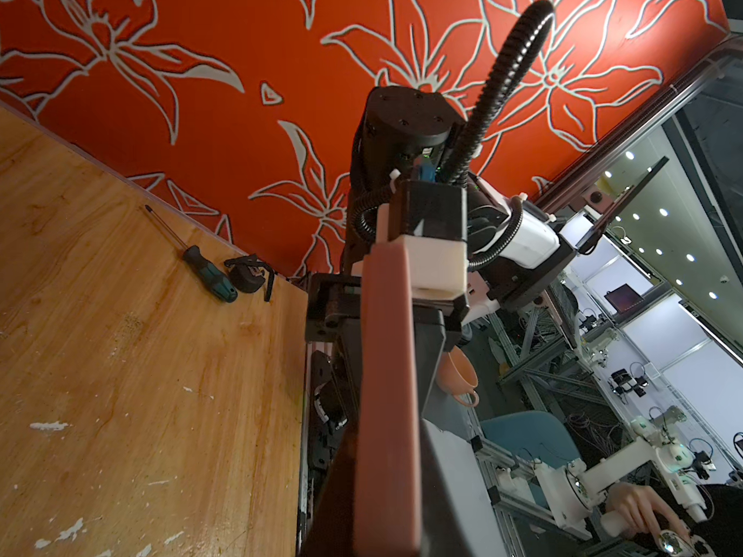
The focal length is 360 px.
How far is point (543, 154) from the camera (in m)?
0.780
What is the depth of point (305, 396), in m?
0.605
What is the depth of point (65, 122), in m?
0.631
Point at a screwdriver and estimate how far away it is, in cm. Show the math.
Location: (215, 280)
Edges: (145, 208), (234, 300)
Size in pixels = √((234 − 145)² + (300 − 208)²) = 128 px
Real size ≈ 21.3 cm
Depth = focal length × real size ÷ size in pixels = 360 × 21.3 ÷ 128 = 59.9 cm
